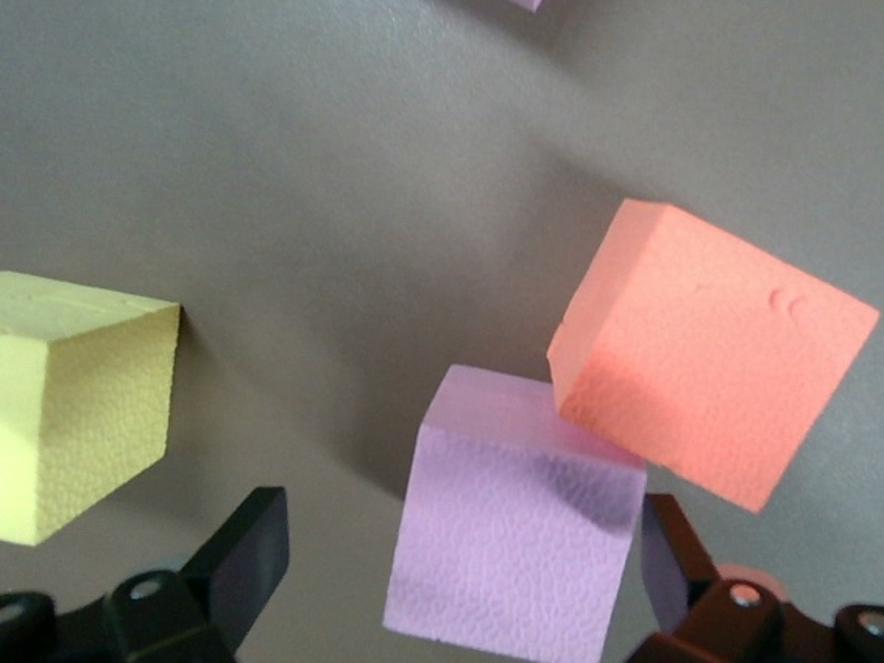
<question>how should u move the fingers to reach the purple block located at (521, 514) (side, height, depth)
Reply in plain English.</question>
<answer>1.5 centimeters right, 0.7 centimeters up and 0.9 centimeters back in the gripper frame.</answer>
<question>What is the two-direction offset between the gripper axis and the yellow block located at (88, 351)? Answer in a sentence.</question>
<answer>To center the yellow block located at (88, 351) on the tool axis, the gripper moves 10.9 centimeters left and 4.5 centimeters up.</answer>
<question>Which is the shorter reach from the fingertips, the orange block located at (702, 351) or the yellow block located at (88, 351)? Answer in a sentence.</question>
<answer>I'd say the orange block.</answer>
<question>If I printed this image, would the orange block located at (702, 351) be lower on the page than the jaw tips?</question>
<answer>No.</answer>
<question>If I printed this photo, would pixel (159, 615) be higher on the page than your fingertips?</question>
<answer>No.</answer>
